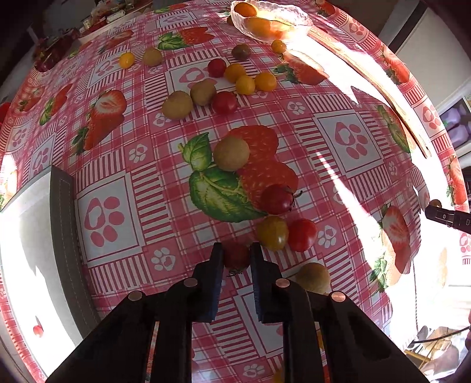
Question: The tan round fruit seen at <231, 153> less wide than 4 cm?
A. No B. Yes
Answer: B. Yes

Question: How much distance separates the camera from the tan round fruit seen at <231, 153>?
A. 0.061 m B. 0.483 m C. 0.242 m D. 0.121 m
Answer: D. 0.121 m

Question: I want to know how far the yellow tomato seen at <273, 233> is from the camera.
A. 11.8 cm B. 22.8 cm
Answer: A. 11.8 cm

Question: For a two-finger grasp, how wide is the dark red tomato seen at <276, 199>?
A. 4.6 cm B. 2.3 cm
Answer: B. 2.3 cm

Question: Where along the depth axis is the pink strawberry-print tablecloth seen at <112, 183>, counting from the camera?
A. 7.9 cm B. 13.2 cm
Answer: B. 13.2 cm

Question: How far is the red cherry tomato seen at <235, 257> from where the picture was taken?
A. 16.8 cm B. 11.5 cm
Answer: B. 11.5 cm

